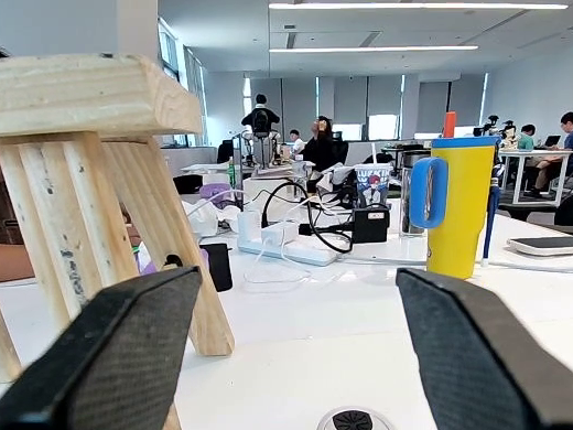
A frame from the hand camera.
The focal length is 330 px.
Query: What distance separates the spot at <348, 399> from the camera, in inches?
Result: The camera is 10.3in from the spot at <348, 399>.
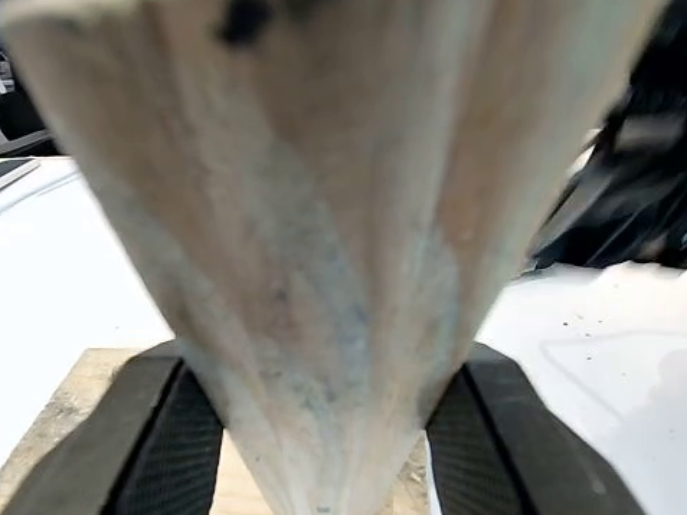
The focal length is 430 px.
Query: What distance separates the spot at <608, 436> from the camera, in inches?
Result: The camera is 9.2in from the spot at <608, 436>.
